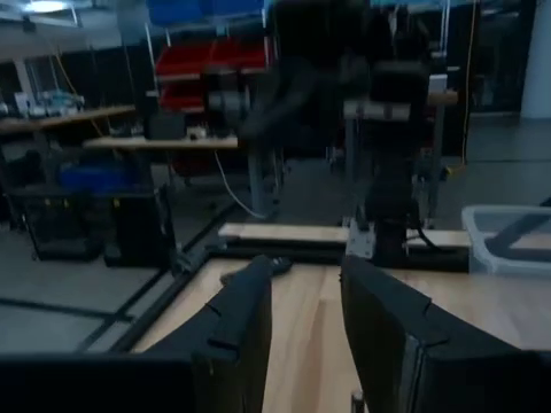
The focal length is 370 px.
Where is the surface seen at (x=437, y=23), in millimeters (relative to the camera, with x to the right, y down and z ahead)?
(1560, -1763, 3601)

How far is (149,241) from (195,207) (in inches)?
41.44

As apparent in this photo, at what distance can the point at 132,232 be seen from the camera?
248.7 centimetres

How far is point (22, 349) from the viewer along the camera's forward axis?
5.923 feet

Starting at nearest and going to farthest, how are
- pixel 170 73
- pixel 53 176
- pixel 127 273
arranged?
1. pixel 127 273
2. pixel 53 176
3. pixel 170 73

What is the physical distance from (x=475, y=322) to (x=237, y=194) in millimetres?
2902

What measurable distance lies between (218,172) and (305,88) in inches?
122.84

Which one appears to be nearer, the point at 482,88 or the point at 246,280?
the point at 246,280

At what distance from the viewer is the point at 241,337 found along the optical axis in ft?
0.20

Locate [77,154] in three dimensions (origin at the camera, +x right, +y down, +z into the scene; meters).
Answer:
(-1.821, -0.480, 3.356)

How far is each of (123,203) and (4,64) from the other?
12.672 feet

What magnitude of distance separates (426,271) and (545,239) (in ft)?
0.62

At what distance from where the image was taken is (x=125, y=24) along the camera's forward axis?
4.29 metres

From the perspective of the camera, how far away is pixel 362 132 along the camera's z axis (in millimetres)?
270

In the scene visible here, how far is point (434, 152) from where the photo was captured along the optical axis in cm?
293.9

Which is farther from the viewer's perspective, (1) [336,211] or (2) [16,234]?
(2) [16,234]

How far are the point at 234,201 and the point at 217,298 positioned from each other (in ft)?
11.40

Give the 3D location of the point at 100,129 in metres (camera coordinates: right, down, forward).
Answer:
(-1.692, -0.748, 3.537)

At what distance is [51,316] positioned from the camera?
2.06 metres

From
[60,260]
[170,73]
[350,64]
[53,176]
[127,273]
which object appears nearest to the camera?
[350,64]

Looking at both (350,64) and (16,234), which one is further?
(16,234)

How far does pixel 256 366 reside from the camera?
0.07m

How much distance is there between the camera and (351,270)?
9.5 cm
